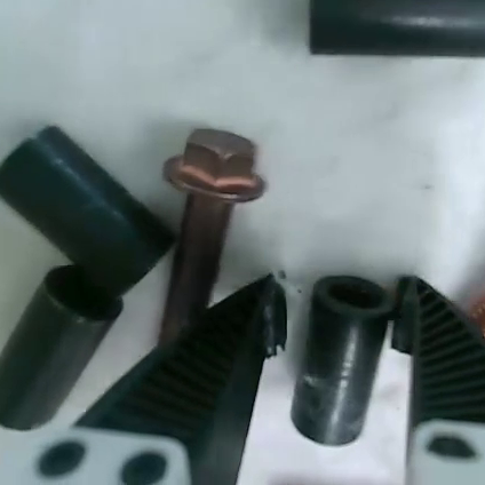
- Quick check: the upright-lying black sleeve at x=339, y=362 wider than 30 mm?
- no
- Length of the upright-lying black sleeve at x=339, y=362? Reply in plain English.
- 42 mm or so.
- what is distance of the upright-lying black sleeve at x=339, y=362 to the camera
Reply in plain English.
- Its depth is about 119 mm.
